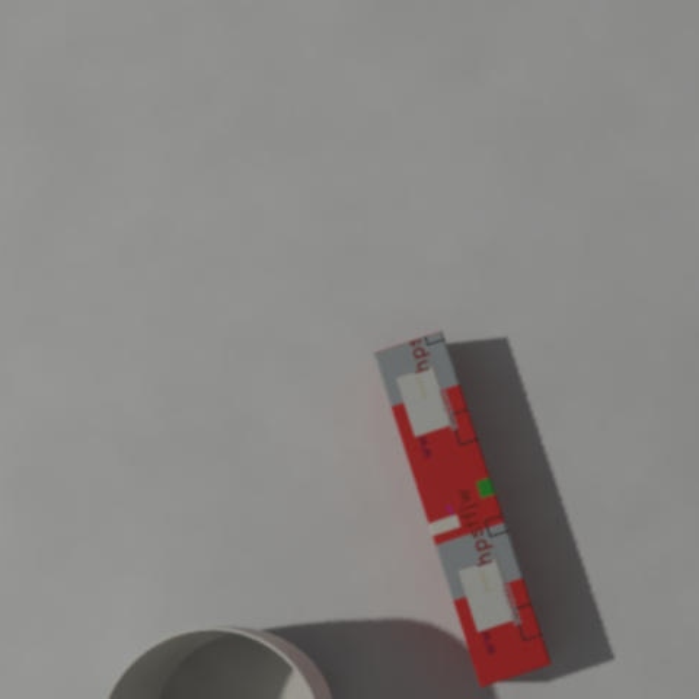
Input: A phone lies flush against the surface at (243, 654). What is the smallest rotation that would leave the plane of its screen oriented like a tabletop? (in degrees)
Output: 0
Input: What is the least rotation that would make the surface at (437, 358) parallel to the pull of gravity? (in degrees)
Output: 90
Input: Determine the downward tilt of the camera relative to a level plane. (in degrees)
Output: 80
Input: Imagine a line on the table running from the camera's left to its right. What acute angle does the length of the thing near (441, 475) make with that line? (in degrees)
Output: 73
